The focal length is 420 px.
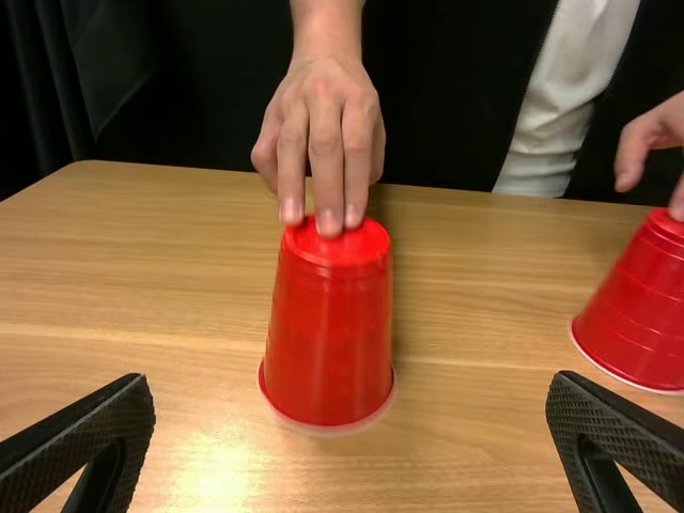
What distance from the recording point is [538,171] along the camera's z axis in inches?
25.30

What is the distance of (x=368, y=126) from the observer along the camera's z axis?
243mm

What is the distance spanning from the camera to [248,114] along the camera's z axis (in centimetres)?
64.7

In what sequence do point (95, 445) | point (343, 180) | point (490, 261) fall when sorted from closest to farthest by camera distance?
point (95, 445), point (343, 180), point (490, 261)

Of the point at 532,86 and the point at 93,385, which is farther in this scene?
the point at 532,86

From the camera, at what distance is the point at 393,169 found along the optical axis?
0.66 m

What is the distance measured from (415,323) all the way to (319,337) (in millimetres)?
140

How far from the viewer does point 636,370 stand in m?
0.30

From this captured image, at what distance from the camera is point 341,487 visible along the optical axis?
0.744 feet

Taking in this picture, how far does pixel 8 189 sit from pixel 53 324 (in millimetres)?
613

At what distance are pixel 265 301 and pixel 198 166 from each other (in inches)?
17.11

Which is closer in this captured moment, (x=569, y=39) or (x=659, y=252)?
(x=659, y=252)

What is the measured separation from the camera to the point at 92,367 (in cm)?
28.5

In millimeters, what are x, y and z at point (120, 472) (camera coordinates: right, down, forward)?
(-38, 37, 69)

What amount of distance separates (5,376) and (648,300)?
43.7cm

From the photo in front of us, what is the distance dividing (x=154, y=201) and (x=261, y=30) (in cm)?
28.8

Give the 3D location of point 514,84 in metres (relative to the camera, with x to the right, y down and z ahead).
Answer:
(0.236, -0.237, 0.579)

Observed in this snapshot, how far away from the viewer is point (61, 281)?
1.191ft

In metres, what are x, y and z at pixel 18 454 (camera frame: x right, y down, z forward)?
(-0.045, 0.027, 0.057)

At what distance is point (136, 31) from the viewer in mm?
601

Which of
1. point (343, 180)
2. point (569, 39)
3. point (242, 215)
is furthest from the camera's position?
point (569, 39)

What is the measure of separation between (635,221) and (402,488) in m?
0.53

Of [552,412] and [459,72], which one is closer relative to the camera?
[552,412]
